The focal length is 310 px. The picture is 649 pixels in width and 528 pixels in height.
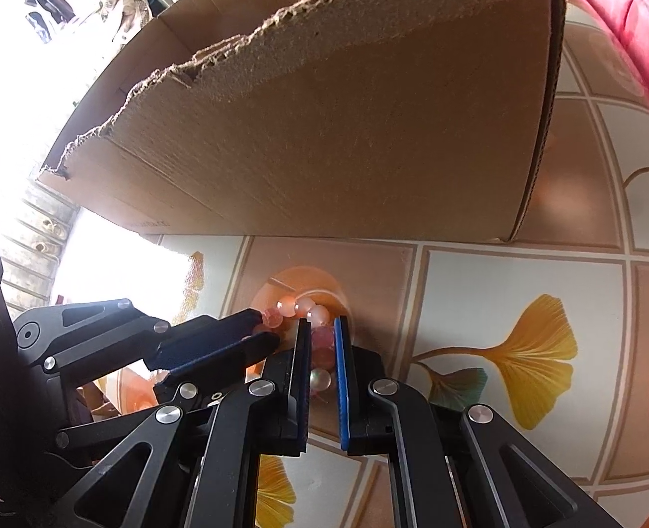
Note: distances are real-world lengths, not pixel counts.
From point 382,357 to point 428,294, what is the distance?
0.033 m

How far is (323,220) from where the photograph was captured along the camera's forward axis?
0.131 metres

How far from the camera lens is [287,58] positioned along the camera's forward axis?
0.169 feet

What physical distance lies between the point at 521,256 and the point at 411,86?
3.57 inches

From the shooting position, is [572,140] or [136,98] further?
[572,140]

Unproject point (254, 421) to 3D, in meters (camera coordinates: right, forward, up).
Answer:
(-0.018, 0.069, -0.040)

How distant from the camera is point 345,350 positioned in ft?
0.324

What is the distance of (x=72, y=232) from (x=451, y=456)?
8.224ft

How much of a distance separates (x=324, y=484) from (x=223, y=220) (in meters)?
0.142

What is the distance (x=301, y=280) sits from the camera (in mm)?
152

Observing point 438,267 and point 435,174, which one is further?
point 438,267

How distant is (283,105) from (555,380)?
5.13 inches

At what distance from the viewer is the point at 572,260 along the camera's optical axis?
95mm

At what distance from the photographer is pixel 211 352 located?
0.378ft

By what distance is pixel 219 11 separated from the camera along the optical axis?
21.0cm

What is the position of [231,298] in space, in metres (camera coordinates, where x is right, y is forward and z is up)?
(-0.053, 0.168, -0.020)

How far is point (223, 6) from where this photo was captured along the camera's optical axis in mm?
204

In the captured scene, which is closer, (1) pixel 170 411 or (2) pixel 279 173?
(1) pixel 170 411

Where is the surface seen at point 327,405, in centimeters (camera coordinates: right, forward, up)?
(0.1, 12.4, -6.2)

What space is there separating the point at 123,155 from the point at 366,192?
98 millimetres

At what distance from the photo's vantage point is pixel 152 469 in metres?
0.046
